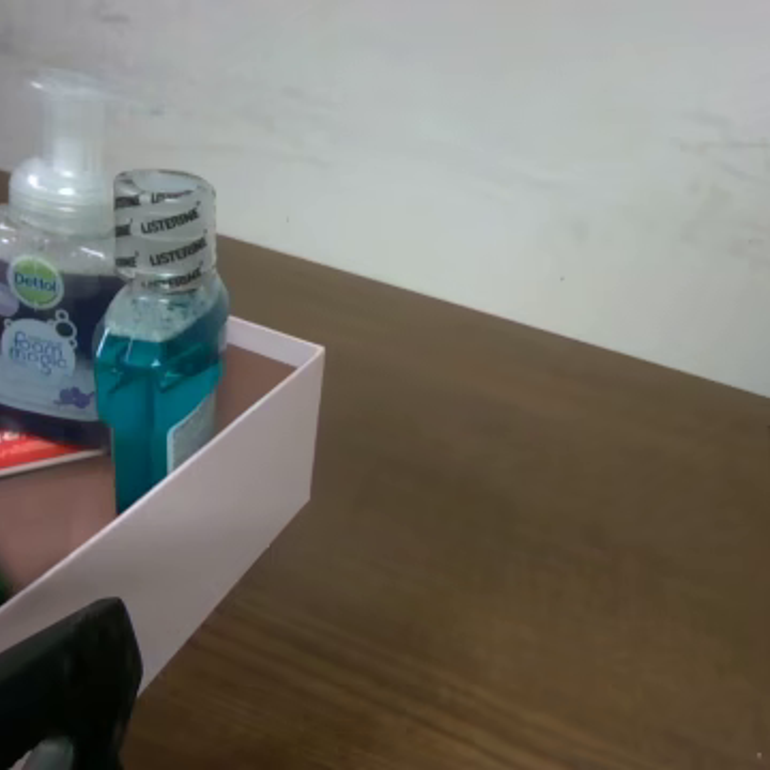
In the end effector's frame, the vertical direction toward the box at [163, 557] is down.
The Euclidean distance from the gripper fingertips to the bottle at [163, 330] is 17.8 centimeters.
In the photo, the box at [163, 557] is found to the left of the gripper.
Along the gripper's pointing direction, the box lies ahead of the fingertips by 12.1 centimeters.
